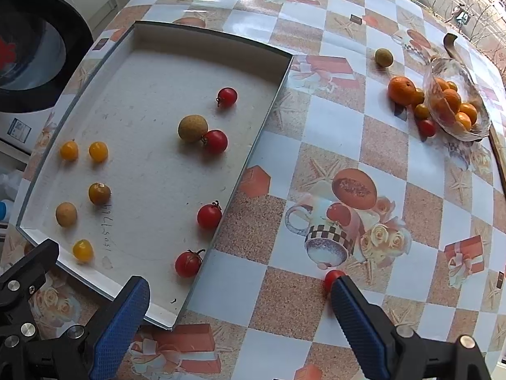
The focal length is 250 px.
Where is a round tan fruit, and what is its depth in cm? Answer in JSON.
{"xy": [194, 126], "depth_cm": 22.0}
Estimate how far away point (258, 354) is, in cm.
21.1
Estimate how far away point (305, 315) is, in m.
0.219
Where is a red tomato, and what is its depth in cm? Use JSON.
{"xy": [209, 213], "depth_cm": 21.3}
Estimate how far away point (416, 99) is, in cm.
24.2
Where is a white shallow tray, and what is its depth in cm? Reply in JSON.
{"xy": [164, 72], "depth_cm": 25.3}
